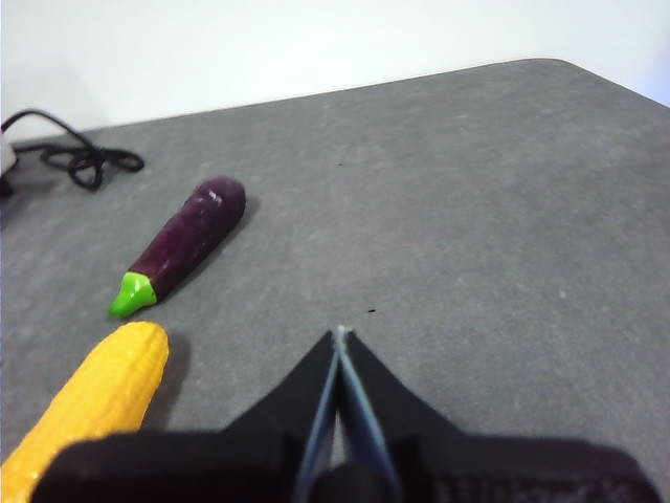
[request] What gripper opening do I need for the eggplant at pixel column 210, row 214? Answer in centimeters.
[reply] Roughly 3.8 cm.
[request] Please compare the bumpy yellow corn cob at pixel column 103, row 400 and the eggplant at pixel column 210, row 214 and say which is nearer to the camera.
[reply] The bumpy yellow corn cob is nearer.
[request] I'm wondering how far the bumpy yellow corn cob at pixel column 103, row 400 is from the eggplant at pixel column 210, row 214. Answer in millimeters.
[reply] Roughly 190 mm in a straight line.
